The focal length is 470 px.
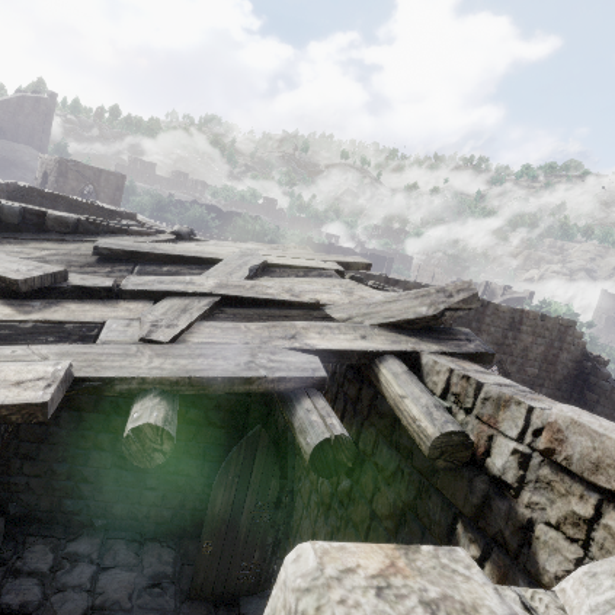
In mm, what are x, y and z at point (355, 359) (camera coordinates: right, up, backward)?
(511, -577, -5274)

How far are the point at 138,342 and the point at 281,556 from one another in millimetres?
5124

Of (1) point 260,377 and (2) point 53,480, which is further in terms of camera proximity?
(2) point 53,480

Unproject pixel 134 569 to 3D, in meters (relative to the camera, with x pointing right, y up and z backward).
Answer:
(-3.70, -5.55, -9.78)

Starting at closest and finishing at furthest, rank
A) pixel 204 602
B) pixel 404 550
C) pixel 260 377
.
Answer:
pixel 404 550 < pixel 260 377 < pixel 204 602

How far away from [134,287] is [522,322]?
2268cm

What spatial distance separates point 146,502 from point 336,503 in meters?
6.05

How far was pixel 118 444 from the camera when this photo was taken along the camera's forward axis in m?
10.2

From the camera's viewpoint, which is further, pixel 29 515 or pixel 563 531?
pixel 29 515

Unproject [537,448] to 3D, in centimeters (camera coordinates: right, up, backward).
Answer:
(172, -106, -374)

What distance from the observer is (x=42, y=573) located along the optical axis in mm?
8939

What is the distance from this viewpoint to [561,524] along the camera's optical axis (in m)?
3.52

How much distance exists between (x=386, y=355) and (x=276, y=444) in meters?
4.86

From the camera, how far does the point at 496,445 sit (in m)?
4.17

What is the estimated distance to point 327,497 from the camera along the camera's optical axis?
6.85 meters

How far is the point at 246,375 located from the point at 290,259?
4.83 meters

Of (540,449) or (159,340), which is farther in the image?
(159,340)

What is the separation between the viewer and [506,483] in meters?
4.00

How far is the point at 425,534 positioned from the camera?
4788mm

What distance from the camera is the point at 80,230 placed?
29.8 ft

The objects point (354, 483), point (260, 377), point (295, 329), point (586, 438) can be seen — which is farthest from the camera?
point (354, 483)

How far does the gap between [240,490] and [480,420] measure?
6.29 m

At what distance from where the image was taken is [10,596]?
8232 mm
